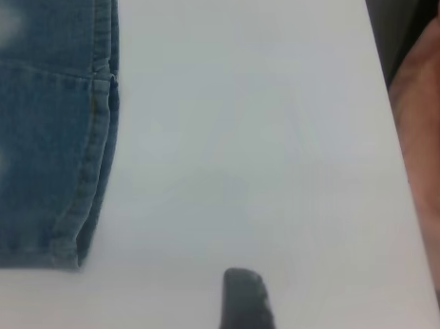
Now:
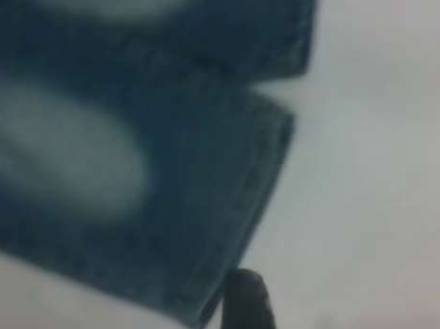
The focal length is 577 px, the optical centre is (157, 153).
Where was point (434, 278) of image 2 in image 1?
[234, 213]
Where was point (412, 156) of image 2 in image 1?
[202, 129]
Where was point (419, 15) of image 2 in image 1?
[190, 38]
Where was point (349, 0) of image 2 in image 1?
[137, 32]
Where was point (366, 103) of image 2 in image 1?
[160, 98]
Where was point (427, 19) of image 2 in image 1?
[196, 40]
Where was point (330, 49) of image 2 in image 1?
[127, 65]
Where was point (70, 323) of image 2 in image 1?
out of view
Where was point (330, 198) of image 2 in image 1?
[142, 168]
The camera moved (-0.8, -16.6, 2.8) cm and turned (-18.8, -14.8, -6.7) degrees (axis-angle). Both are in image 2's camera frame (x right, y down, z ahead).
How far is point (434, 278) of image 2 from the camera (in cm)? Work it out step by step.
Same point in image 1: (234, 213)
Lens distortion: small
Corrected for the turn = (234, 213) rotated by (18.8, 14.8, 6.7) degrees = (402, 37)
Parallax in y = 37 − 278 = -241 px
Pixels from centre = 37 − 153 = -116 px
Depth = (focal length × move down − pixels from centre × move ahead) ÷ parallax = (577 × (-16.6) − (-116) × 2.8) ÷ (-241) = (-9578.2 − (-324.8)) ÷ (-241) = -9253.4 ÷ (-241) = 38.4 cm
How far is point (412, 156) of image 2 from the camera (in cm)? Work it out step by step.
Same point in image 1: (202, 129)
Lens distortion: small
Corrected for the turn = (202, 129) rotated by (18.8, 14.8, 6.7) degrees = (384, -63)
Parallax in y = -63 − 156 = -219 px
Pixels from centre = -63 − 153 = -216 px
Depth = (focal length × move down − pixels from centre × move ahead) ÷ parallax = (577 × (-16.6) − (-216) × 2.8) ÷ (-219) = (-9578.2 − (-604.8)) ÷ (-219) = -8973.4 ÷ (-219) = 41.0 cm
